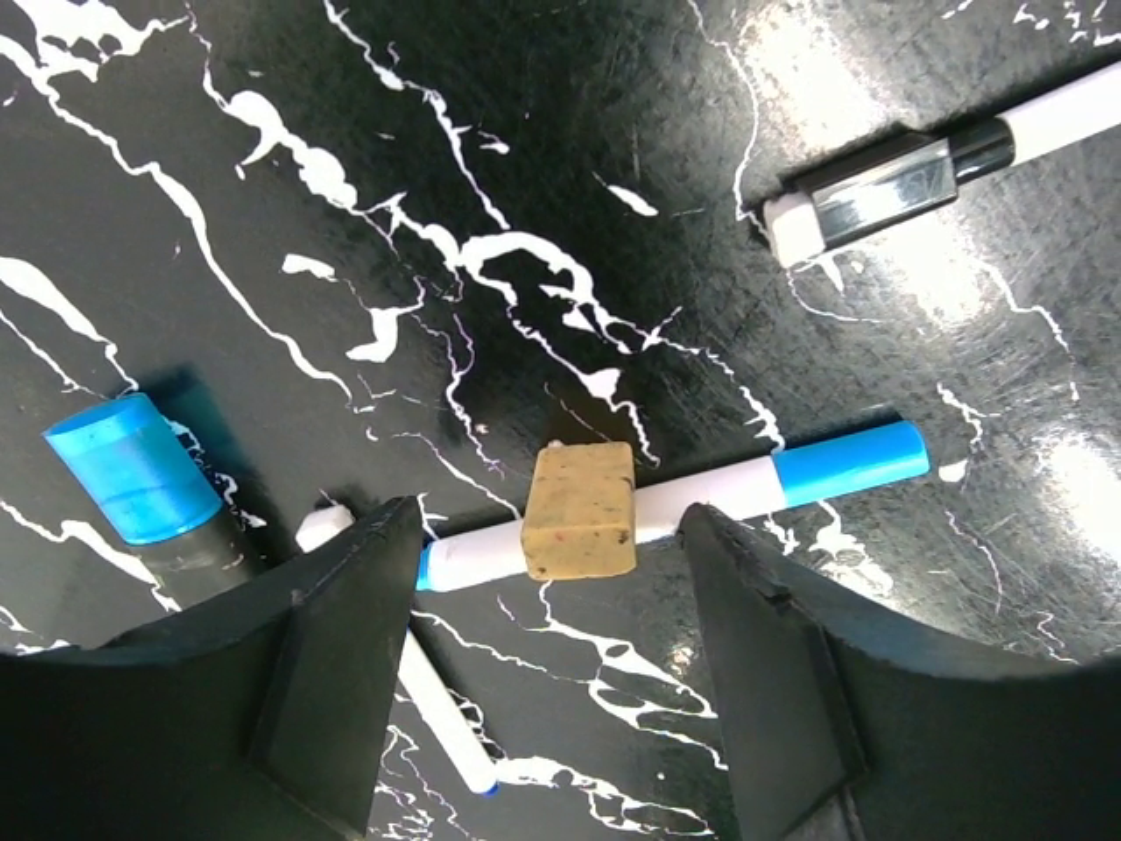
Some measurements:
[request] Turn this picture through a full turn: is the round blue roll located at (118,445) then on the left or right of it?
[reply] Left.
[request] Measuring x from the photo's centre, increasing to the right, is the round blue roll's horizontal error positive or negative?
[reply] Negative.
